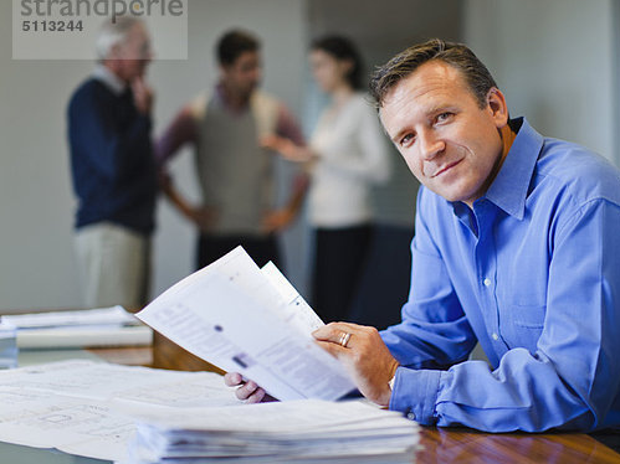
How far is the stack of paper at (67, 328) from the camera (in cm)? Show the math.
Opposite edges: (1, 324), (139, 320)
Physical size ~ 29.3 cm
Size in the image = sqrt((139 - 1)**2 + (324 - 320)**2) = 138 px
Focal length ~ 740 px
Distance = focal length * physical size / size in the image = 740 * 29.3 / 138 = 157.1 cm
